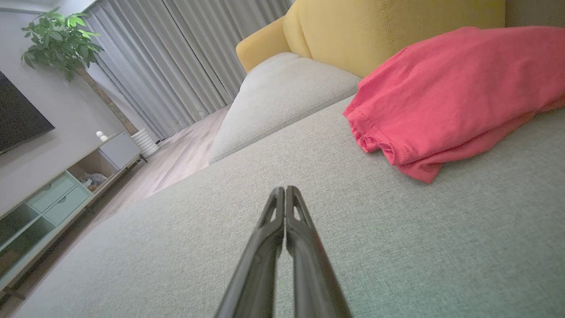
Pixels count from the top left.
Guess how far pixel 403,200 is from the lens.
about 0.18 m
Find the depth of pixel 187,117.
about 3.69 m
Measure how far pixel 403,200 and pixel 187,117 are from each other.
about 4.04 m
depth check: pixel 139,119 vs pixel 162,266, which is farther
pixel 139,119
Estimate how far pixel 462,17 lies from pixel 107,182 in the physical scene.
about 2.92 m
